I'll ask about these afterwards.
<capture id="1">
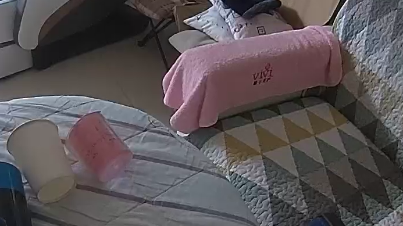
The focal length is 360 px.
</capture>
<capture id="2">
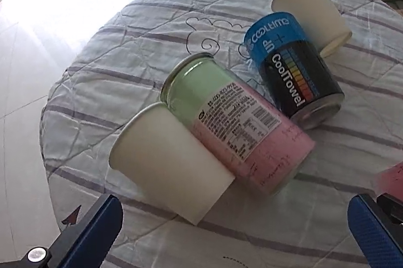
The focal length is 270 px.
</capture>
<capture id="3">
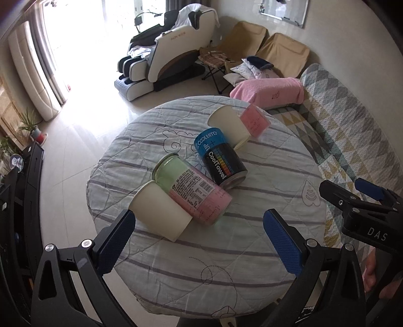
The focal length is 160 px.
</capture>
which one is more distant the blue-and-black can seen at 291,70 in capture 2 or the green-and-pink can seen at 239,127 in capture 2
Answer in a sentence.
For the blue-and-black can seen at 291,70 in capture 2 versus the green-and-pink can seen at 239,127 in capture 2, the deeper object is the blue-and-black can.
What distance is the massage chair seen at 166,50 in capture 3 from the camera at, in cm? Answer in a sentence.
The distance between the lens and the massage chair seen at 166,50 in capture 3 is 124.4 centimetres.
